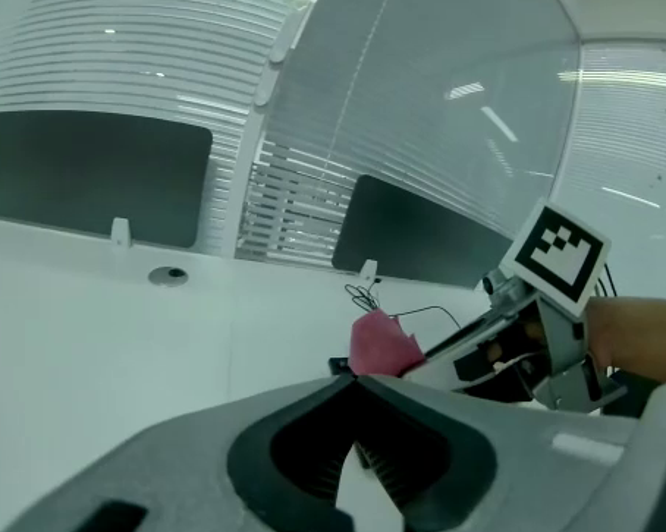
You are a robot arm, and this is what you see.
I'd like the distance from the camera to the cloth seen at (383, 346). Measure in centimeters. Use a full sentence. Relative to the camera, the cloth seen at (383, 346) sits at a depth of 18.5 centimeters.
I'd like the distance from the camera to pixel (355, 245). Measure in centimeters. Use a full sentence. Relative to the camera, pixel (355, 245) sits at a depth of 54.1 centimeters.
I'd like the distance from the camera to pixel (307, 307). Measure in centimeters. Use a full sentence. Relative to the camera, pixel (307, 307) sits at a depth of 39.0 centimeters.
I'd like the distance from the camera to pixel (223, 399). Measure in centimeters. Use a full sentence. Relative to the camera, pixel (223, 399) sits at a depth of 18.9 centimeters.
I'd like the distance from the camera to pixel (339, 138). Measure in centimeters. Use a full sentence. Relative to the camera, pixel (339, 138) sits at a depth of 46.7 centimeters.
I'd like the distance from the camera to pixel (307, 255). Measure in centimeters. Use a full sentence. Relative to the camera, pixel (307, 255) sits at a depth of 54.3 centimeters.
